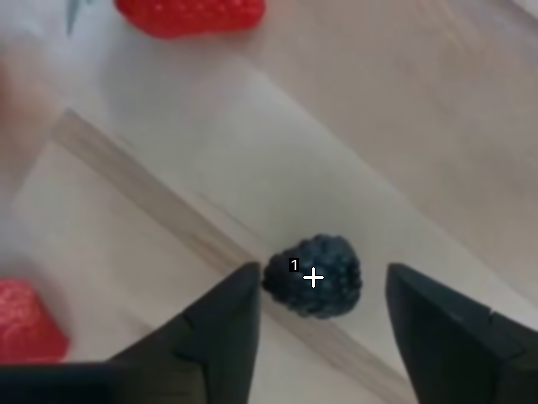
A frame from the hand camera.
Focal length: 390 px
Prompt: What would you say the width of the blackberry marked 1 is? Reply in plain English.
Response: To grasp the blackberry marked 1, the gripper must open about 1.1 inches.

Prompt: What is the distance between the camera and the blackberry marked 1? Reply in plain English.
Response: In this image, the depth of the blackberry marked 1 is roughly 4.5 inches.

